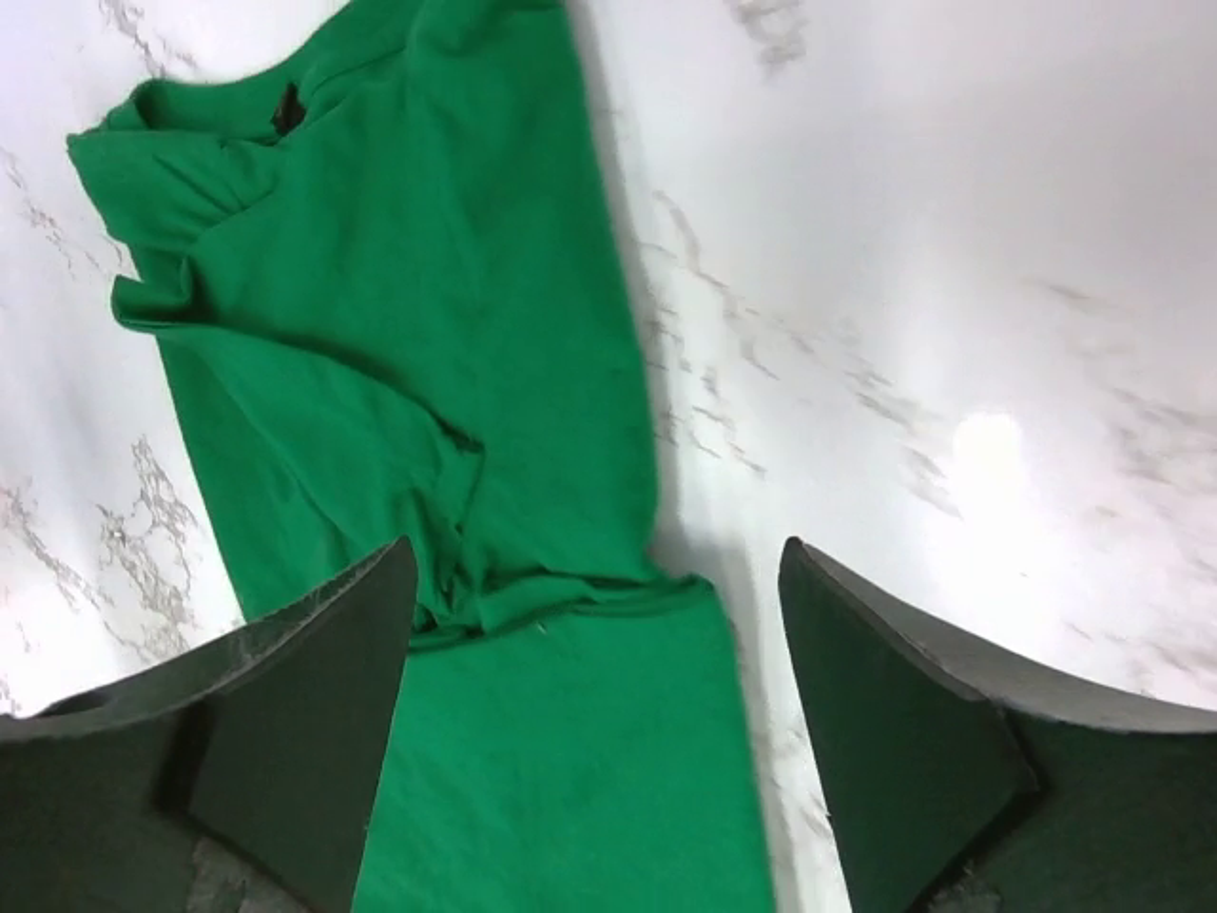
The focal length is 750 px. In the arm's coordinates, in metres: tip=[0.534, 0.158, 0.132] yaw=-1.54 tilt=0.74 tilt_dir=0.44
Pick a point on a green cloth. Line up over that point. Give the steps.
Green cloth: at (377, 293)
Spot straight below the gripper: (709, 459)
Gap right in the image ≈ -0.119 m
Gap up in the image ≈ 0.056 m
Image right, in the arm's axes = (cos(yaw), sin(yaw)) = (cos(-1.54), sin(-1.54)) = (0.031, -1.000)
Image up, in the arm's axes = (-sin(yaw), cos(yaw)) = (1.000, 0.031)
Move = gap right × image right + gap up × image up = -0.119 × (0.031, -1.000) + 0.056 × (1.000, 0.031) = (0.052, 0.121) m
New position = tip + move = (0.534, 0.158) + (0.052, 0.121) = (0.586, 0.279) m
Length of the move = √(0.052² + 0.121²) = 0.132 m
Lined up before the move (within 0.02 m)? 0.132 ≥ 0.02, so no
